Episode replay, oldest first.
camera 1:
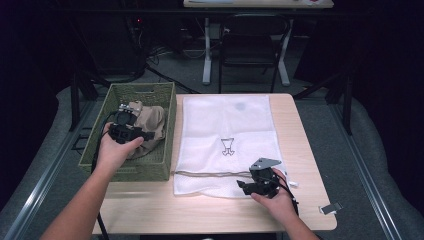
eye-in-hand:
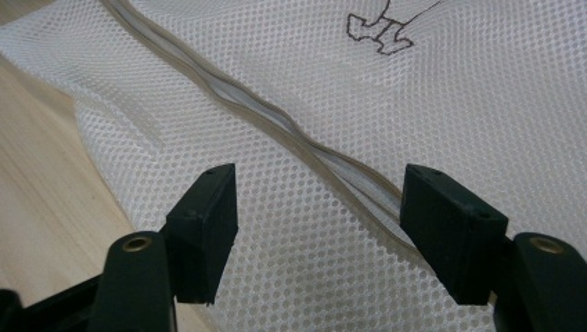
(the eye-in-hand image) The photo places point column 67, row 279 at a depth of 5.1 inches.
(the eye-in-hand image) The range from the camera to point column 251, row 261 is 4.8 inches.
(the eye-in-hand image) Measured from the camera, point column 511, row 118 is 5.9 inches away.
